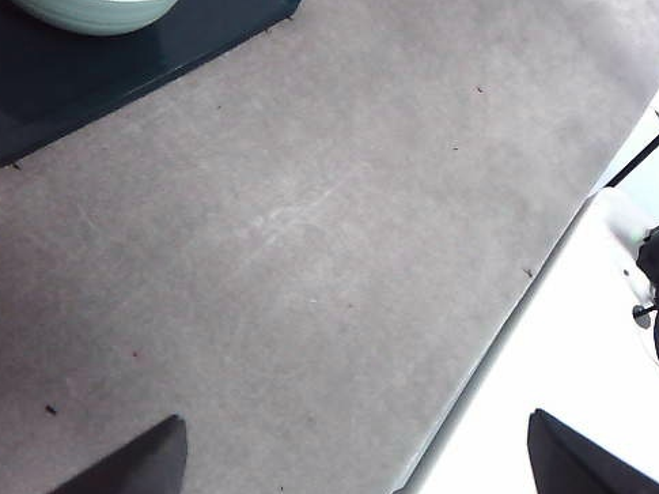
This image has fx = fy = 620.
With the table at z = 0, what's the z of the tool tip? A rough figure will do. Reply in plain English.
The tool tip's height over the table is 8in.
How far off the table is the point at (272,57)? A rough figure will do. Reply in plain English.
Relative to the table, the height of the point at (272,57) is 0in.
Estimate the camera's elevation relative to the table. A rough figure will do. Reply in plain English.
The lens's height over the table is 12in.
